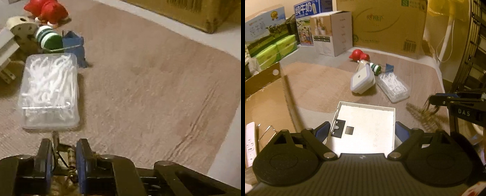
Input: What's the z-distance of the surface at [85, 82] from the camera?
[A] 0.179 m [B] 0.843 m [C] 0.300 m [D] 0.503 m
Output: C
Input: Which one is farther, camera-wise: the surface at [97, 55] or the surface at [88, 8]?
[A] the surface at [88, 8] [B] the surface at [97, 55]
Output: A
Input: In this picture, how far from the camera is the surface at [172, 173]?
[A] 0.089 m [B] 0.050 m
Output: A
